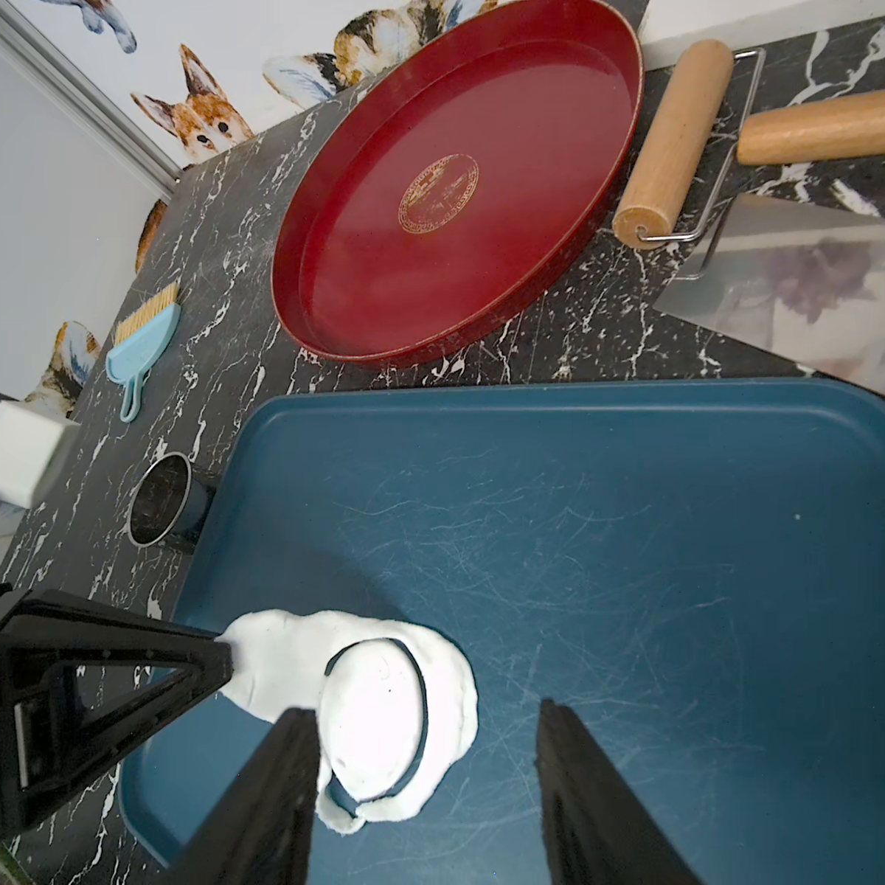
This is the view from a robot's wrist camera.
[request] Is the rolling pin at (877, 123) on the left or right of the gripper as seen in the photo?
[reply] Right
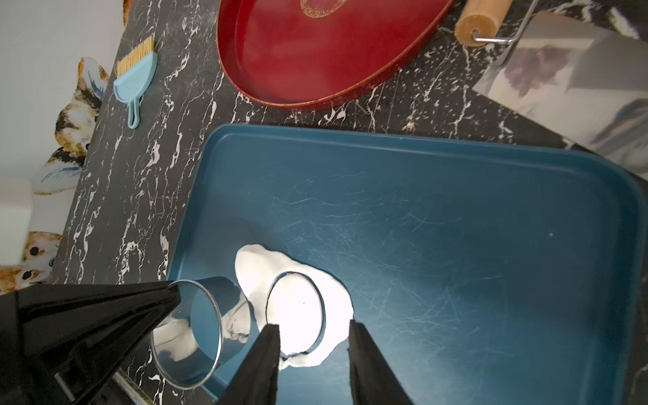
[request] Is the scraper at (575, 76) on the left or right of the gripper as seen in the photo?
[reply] Right
